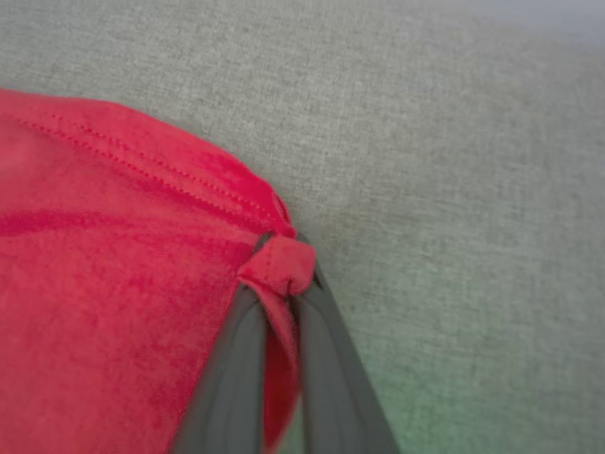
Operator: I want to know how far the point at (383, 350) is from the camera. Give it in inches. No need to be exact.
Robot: 4 inches.
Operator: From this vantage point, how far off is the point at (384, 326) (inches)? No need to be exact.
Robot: 4 inches.
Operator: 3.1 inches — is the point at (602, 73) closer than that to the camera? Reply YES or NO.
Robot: NO.
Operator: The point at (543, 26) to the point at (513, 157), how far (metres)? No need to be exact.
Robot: 0.07 metres.
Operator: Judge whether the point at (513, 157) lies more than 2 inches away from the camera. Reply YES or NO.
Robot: YES.
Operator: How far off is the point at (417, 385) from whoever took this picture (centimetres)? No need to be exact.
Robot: 9 centimetres.
